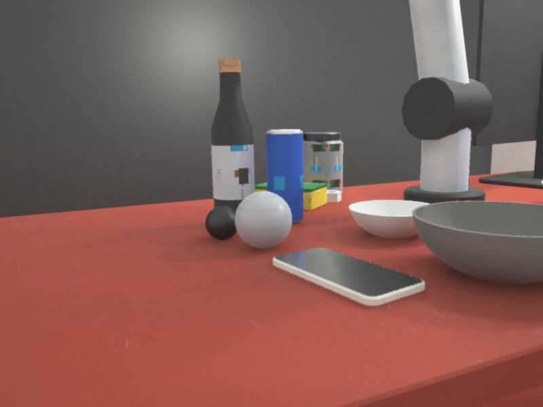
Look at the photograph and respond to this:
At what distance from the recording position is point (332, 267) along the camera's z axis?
17.60 inches

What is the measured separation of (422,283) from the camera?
0.401 m

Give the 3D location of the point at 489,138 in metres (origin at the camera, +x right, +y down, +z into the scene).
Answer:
(0.422, -0.127, 0.905)

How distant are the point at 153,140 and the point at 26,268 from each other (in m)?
2.464

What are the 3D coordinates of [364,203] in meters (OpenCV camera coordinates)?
(0.128, 0.000, 0.645)

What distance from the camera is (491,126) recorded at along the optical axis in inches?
35.54

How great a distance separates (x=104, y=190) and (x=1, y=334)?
8.566ft

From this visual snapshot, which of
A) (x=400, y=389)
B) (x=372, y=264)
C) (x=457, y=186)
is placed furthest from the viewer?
(x=457, y=186)

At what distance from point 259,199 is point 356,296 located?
0.185 metres

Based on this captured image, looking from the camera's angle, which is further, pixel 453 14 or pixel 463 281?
pixel 453 14

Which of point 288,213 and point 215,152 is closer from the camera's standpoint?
point 288,213

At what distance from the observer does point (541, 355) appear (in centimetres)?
30.4

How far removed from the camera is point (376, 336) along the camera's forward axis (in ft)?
1.055

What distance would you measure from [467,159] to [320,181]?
26.9 centimetres

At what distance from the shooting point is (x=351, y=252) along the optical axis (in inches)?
20.77

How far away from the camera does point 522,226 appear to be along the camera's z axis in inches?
19.63

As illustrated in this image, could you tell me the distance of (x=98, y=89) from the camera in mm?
2716
